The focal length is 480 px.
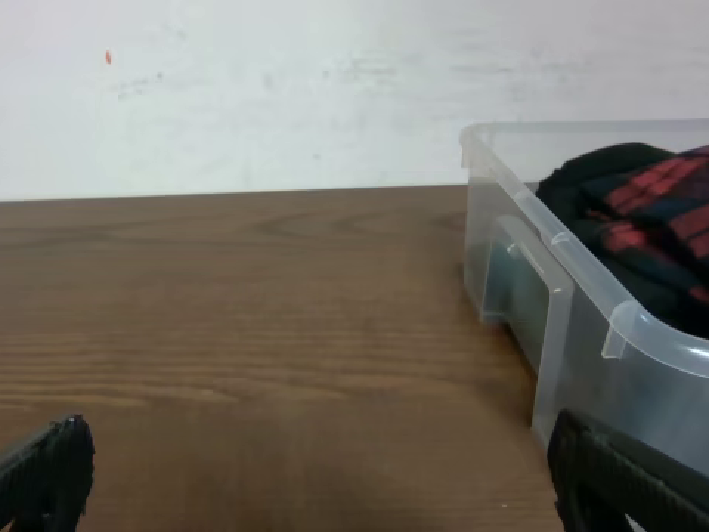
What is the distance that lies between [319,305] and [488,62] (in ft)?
1.17

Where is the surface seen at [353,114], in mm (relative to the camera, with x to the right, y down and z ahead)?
(-2, -181, 576)

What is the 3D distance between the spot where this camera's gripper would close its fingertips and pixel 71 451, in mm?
45

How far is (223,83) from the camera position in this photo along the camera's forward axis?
1.761 feet

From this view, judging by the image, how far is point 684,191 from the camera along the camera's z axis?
305 millimetres

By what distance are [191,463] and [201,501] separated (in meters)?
0.03

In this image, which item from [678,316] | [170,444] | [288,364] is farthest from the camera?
[288,364]

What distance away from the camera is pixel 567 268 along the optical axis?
0.23 meters

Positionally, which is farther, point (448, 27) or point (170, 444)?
point (448, 27)

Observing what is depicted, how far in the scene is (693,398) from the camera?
0.20m

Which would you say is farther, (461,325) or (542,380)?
(461,325)

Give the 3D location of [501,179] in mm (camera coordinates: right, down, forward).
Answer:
(88, -53, 301)

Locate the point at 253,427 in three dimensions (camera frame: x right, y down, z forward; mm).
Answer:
(-65, 103, 301)

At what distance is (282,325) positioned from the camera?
387mm

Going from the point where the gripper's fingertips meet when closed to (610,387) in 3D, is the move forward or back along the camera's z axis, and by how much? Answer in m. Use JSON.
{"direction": "forward", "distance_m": 0.137}

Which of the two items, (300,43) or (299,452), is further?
(300,43)

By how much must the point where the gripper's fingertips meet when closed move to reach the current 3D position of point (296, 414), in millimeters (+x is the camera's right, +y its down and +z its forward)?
(-29, 63, 216)

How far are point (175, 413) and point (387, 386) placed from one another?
14.5 cm

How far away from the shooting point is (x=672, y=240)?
277 mm

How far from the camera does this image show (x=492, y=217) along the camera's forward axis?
0.36 m

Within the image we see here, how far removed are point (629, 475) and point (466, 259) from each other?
0.37m

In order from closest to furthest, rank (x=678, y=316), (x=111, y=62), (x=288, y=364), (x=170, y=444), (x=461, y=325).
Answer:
(x=678, y=316) < (x=170, y=444) < (x=288, y=364) < (x=461, y=325) < (x=111, y=62)

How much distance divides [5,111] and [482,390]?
1.933 feet

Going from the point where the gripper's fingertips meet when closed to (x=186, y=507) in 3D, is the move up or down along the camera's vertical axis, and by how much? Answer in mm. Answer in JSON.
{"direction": "down", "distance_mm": 98}

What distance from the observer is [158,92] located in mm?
532

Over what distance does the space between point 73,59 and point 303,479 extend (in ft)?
1.66

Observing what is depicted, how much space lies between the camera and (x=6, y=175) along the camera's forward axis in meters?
0.56
